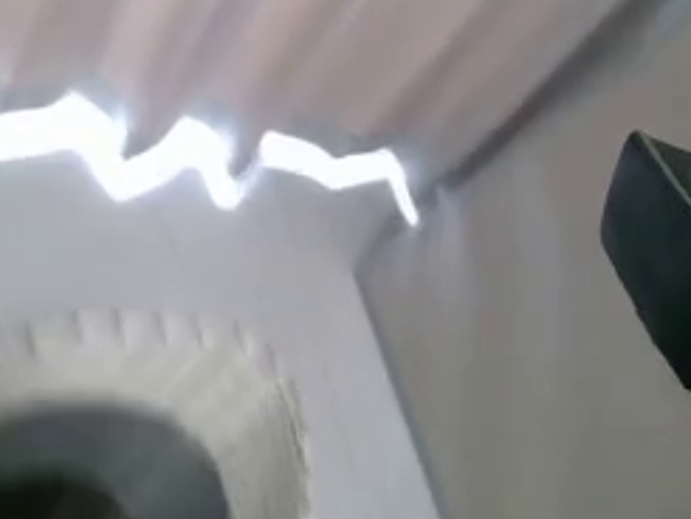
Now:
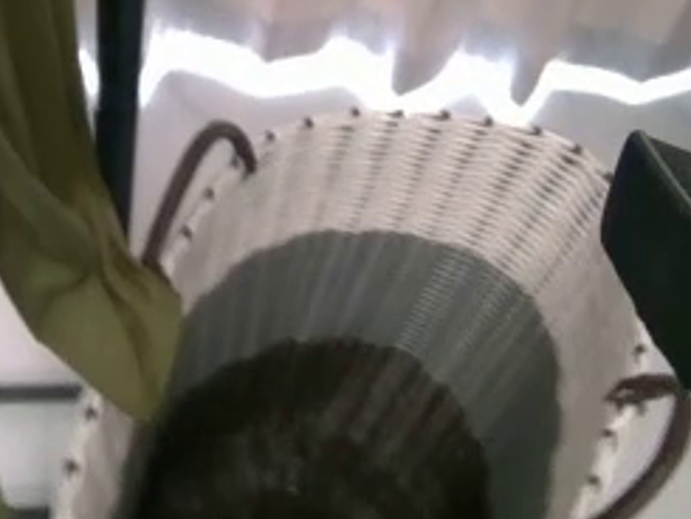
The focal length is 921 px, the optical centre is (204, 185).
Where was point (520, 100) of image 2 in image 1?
[235, 175]
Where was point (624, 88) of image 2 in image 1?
[327, 169]
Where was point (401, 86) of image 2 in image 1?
[129, 151]
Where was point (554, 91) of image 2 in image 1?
[266, 168]
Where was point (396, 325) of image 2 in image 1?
[94, 472]
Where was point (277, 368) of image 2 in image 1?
out of view
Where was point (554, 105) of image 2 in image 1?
[264, 185]
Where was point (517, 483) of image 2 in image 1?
out of view
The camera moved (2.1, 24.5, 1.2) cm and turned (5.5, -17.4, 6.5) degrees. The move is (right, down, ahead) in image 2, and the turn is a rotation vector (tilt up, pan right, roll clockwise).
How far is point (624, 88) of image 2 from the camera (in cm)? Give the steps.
In image 1: (327, 169)
Lens distortion: small
Corrected for the turn = (327, 169) rotated by (-5.5, 17.4, -6.5) degrees = (636, 229)
Parallax in y = 229 - 88 = 141 px
Pixels from centre = 229 - 185 = 44 px
Depth = (focal length * move down - pixels from centre * move ahead) / parallax = (921 * 24.5 - 44 * 1.2) / 141 = (22564.5 - 52.8) / 141 = 22511.7 / 141 = 159.7 cm
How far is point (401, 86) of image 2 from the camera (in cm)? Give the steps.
In image 1: (129, 151)
Lens distortion: small
Corrected for the turn = (129, 151) rotated by (-5.5, 17.4, -6.5) degrees = (414, 233)
Parallax in y = 233 - 86 = 147 px
Pixels from centre = 233 - 185 = 48 px
Depth = (focal length * move down - pixels from centre * move ahead) / parallax = (921 * 24.5 - 48 * 1.2) / 147 = (22564.5 - 57.6) / 147 = 22506.9 / 147 = 153.1 cm
